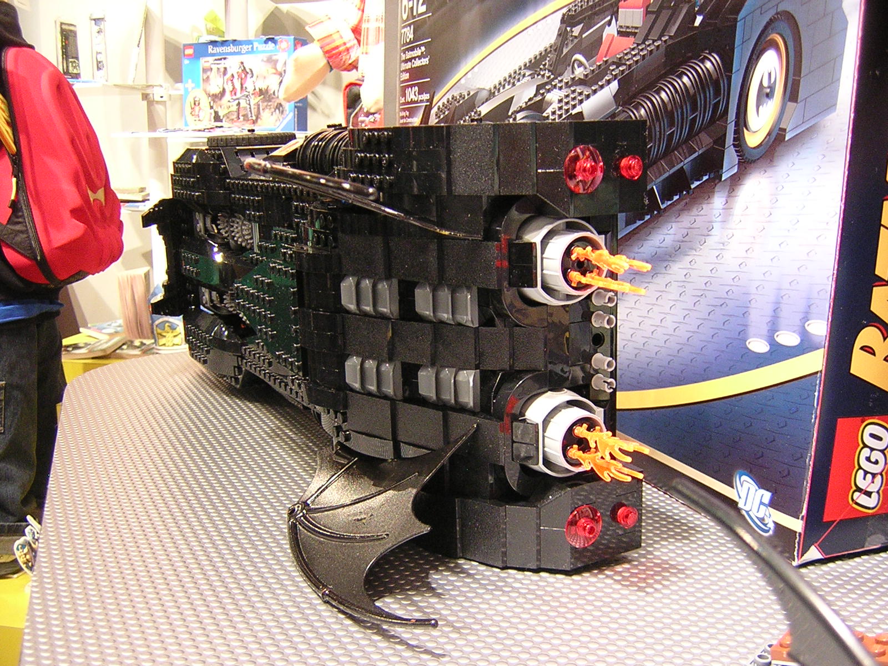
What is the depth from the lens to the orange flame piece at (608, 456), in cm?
31.7
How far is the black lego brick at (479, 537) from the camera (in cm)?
34.7
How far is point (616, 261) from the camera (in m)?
0.297
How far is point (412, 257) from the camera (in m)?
0.340
